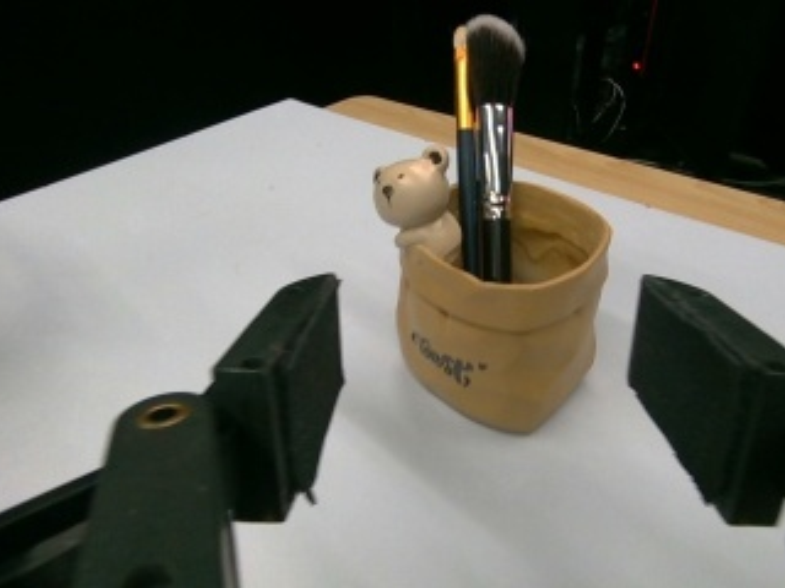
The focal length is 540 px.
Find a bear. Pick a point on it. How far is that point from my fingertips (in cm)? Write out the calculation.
Where the fingertips would meet: pixel (482, 325), depth ≈ 11.2 cm
Bear: pixel (410, 182), depth ≈ 18.0 cm
Forward = object depth - fingertip depth = 18.0 - 11.2 = 6.8 cm
Right of the fingertips ≈ -1.9 cm
Down from the fingertips ≈ -4.4 cm
Total distance = √(forward² + right² + down²) = √(6.8² + (-1.9)² + (-4.4)²) = 8.3 cm
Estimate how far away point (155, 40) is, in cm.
88.0
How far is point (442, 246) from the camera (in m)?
0.189
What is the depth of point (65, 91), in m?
0.789
